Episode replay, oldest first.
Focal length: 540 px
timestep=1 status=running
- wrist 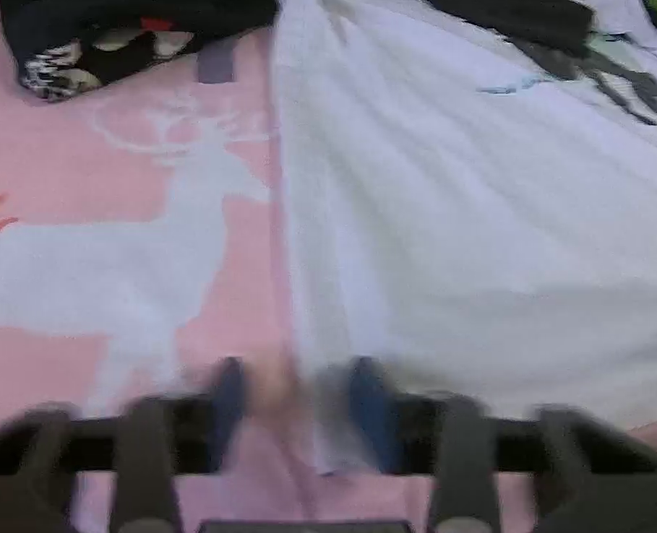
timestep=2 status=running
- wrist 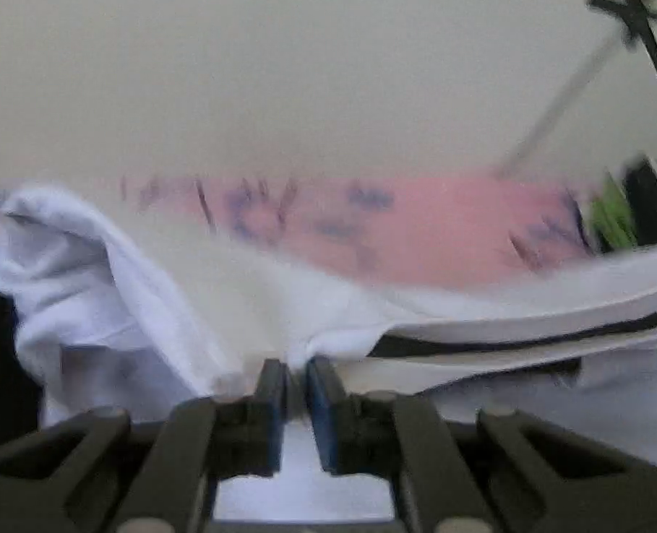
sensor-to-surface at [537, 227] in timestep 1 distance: 21.4 cm
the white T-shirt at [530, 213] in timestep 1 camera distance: 22.0 cm
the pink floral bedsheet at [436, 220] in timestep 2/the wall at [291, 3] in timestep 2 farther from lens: the pink floral bedsheet
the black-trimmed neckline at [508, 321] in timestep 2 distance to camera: 15.7 cm
